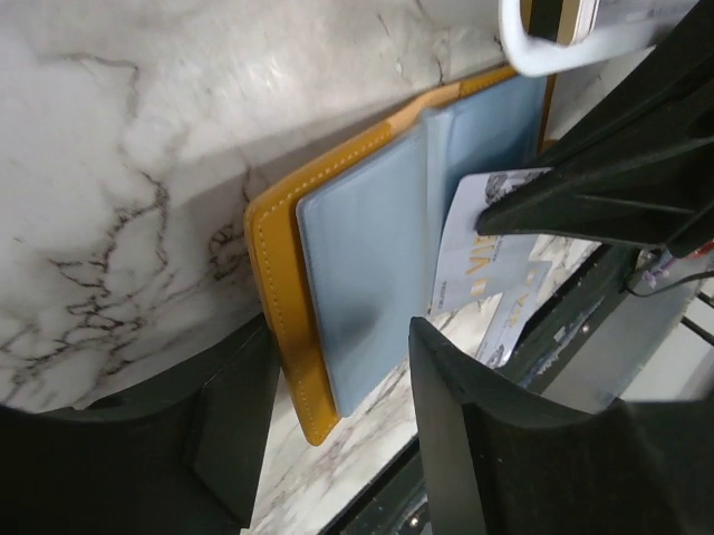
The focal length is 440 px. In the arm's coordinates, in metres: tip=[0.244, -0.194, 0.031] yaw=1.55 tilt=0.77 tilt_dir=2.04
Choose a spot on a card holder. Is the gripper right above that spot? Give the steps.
Card holder: at (269, 220)
Where the gripper would land: (341, 327)
Gap right in the picture ~ -0.023 m
Gap up in the picture ~ 0.049 m
Picture right, in the arm's axes = (cos(yaw), sin(yaw)) = (cos(1.55), sin(1.55)) = (0.021, 1.000)
Picture up, in the arm's axes = (-sin(yaw), cos(yaw)) = (-1.000, 0.021)
Move = gap right * picture right + gap up * picture up = -0.023 * (0.021, 1.000) + 0.049 * (-1.000, 0.021) = (-0.049, -0.022) m
Target = tip + move = (0.244, -0.194) + (-0.049, -0.022) = (0.195, -0.216) m
Distance to move = sqrt((-0.049)**2 + (-0.022)**2) = 0.054 m
Lined up (within 0.02 m)? 0.054 >= 0.02, so no
